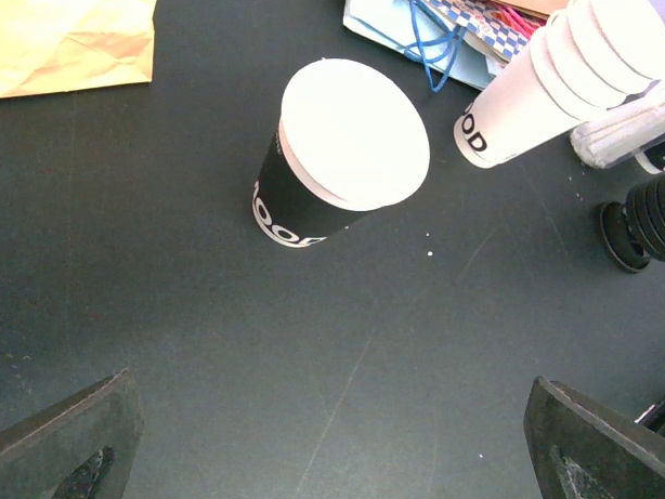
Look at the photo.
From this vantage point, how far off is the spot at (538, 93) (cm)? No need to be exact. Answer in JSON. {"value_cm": 33}
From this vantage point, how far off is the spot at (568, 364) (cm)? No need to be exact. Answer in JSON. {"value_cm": 39}
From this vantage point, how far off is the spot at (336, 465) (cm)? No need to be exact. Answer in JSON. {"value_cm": 27}
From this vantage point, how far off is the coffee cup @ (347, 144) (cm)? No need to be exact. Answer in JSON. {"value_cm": 22}
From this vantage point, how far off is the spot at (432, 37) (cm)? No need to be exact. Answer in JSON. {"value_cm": 44}
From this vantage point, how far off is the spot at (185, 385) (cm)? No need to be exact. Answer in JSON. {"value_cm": 25}
